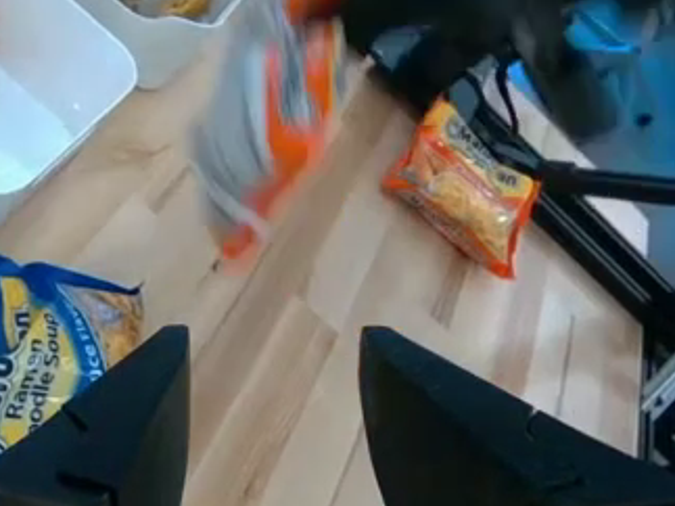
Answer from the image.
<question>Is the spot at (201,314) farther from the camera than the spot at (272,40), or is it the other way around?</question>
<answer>The spot at (201,314).</answer>
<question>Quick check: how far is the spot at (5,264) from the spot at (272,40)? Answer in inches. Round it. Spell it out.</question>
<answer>Six inches.</answer>
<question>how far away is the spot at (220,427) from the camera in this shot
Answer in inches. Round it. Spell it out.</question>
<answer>Sixteen inches.</answer>
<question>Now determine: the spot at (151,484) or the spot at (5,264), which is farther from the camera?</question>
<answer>The spot at (5,264).</answer>
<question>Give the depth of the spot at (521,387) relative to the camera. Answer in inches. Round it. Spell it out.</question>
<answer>Twenty-four inches.</answer>
